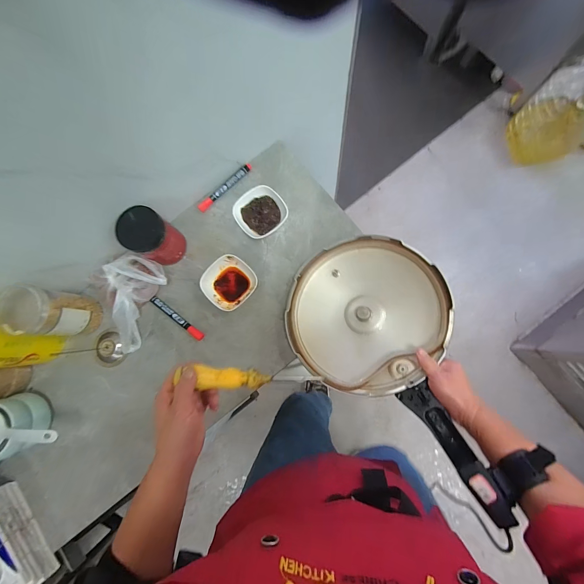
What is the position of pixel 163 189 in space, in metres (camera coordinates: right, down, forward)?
(-0.274, -0.219, 0.647)

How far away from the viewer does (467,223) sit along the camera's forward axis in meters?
1.339

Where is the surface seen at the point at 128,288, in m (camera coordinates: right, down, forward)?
(-0.315, -0.008, 0.580)

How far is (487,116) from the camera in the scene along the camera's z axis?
1419mm

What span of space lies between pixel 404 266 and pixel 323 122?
46.5 cm

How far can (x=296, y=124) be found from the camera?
29.65 inches

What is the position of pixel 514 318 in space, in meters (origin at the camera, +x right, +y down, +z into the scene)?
(0.960, 0.115, 1.304)

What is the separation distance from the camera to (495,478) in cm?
36.8

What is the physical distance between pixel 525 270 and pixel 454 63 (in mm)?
1057

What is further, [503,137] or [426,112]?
[426,112]

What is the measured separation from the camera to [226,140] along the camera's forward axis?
2.243 ft

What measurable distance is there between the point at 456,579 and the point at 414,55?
1.977 m

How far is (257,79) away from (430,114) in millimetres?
1427

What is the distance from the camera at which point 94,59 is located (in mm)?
467

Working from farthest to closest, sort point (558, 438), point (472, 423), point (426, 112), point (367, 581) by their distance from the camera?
point (426, 112)
point (558, 438)
point (472, 423)
point (367, 581)

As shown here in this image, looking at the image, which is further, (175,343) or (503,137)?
(503,137)

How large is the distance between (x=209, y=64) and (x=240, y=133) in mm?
137

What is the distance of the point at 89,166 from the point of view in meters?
0.544

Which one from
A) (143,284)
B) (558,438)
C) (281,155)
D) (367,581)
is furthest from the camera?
(558,438)

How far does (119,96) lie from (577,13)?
5.255 ft

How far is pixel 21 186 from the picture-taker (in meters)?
0.475

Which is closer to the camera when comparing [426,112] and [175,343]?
[175,343]

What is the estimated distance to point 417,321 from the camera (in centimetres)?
53.2
